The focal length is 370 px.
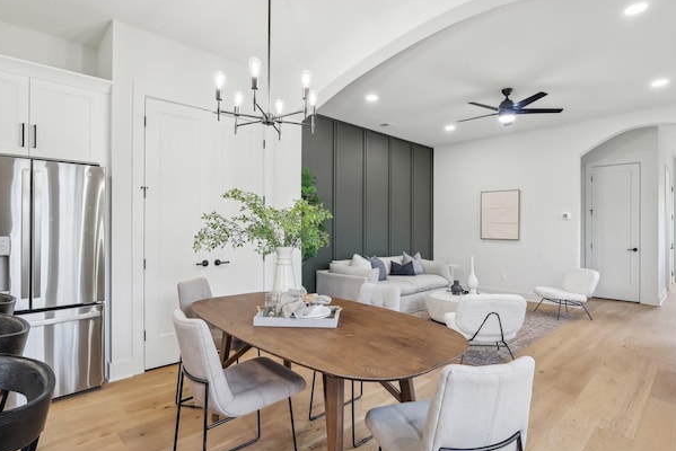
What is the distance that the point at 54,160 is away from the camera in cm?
277

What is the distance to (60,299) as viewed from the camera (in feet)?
8.93

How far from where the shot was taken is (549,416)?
2427 millimetres

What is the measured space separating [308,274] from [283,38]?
3.04m

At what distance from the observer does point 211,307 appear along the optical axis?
2.39m

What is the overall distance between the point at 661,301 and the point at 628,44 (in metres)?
4.72

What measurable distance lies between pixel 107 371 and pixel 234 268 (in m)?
1.32

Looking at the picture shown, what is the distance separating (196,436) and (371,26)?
10.5 feet

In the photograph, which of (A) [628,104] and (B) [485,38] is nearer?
(B) [485,38]

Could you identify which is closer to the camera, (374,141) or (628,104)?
(628,104)

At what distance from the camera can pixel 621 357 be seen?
3.51 metres

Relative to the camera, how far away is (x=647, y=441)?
2.15 metres

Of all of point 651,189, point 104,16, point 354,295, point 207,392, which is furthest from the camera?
point 651,189

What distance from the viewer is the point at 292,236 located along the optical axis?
222 centimetres

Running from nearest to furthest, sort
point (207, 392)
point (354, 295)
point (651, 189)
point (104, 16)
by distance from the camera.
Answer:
point (207, 392) < point (104, 16) < point (354, 295) < point (651, 189)

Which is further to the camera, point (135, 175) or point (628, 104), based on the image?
point (628, 104)

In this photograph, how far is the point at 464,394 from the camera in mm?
1070

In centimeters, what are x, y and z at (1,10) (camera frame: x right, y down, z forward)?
(-259, -166, 292)

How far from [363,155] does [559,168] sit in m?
3.15

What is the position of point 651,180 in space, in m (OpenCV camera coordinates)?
(4.91, -0.70, 5.69)

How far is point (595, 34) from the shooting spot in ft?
10.3

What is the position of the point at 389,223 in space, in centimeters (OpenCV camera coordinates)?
(92, -3, 655)

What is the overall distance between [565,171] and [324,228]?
3.96 m
